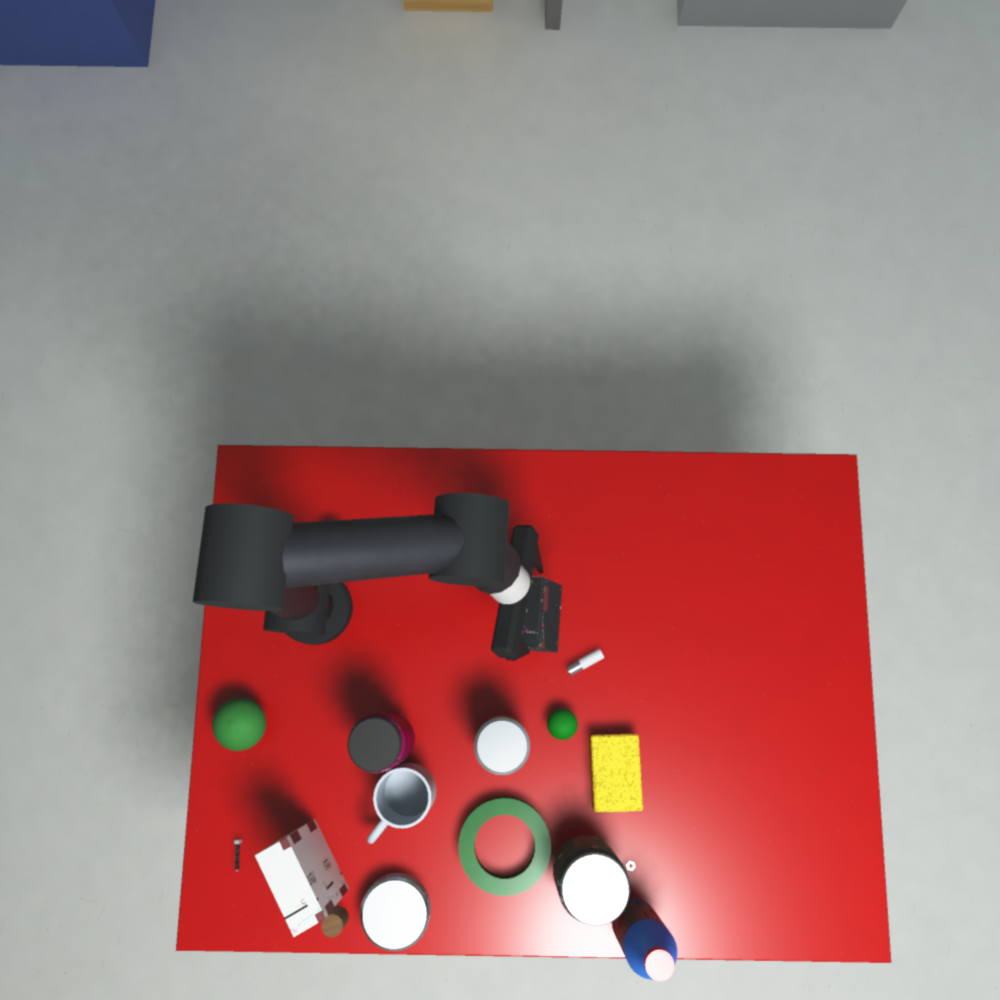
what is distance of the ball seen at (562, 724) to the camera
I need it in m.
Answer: roughly 1.17 m
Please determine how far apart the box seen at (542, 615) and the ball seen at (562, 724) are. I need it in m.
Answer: roughly 0.19 m
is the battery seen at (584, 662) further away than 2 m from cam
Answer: no
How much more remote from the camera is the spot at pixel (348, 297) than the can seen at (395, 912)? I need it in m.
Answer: roughly 1.02 m
